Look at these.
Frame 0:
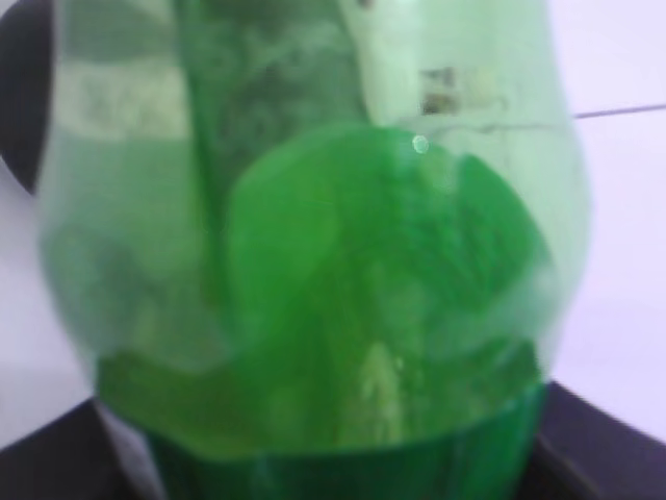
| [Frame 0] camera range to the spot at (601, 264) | 29.5 cm |
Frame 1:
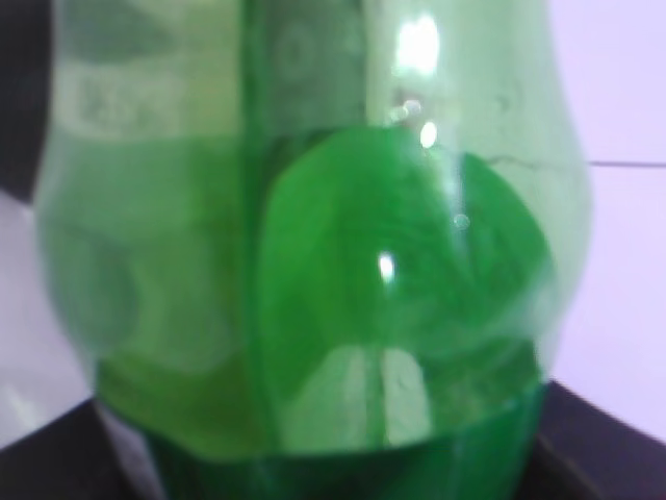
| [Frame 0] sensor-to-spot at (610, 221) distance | 29.3 cm |
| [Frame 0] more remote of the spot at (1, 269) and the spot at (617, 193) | the spot at (617, 193) |
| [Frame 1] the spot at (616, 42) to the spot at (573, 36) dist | 2.5 cm |
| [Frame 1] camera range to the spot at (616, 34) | 31.1 cm |
